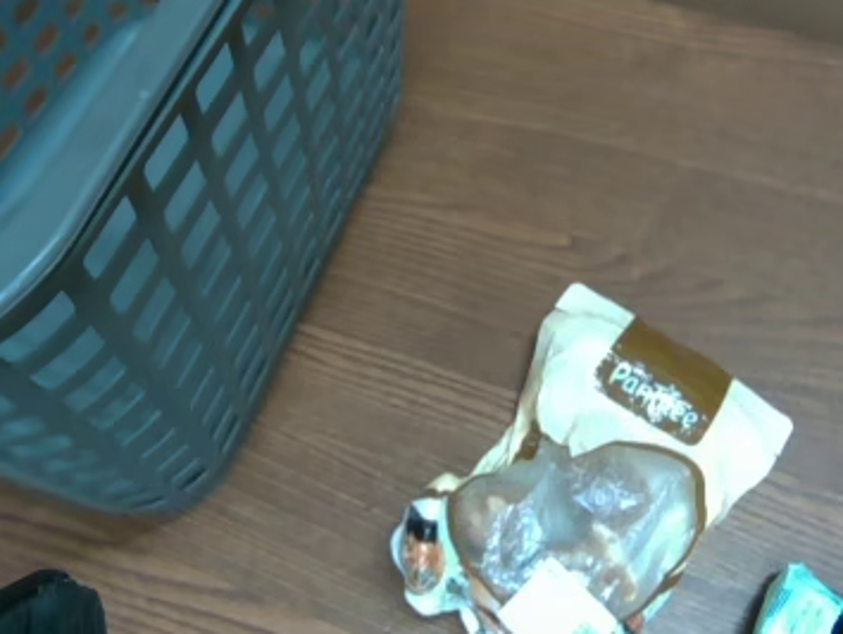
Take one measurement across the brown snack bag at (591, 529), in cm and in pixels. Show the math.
Physical size ≈ 12.2 cm
Endpoints: (484, 456), (673, 586)
Size in the image = √((673 - 484)² + (586 - 456)²) = 229 px
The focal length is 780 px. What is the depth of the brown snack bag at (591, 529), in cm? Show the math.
Distance from the camera = focal length × physical size / size in the image = 780 × 12.2 / 229 = 41.6 cm
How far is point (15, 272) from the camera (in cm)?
20.4
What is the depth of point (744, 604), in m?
0.41
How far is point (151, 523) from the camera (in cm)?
43.4
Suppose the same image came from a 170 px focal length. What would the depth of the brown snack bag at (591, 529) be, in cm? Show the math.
Distance from the camera = focal length × physical size / size in the image = 170 × 12.2 / 229 = 9.1 cm
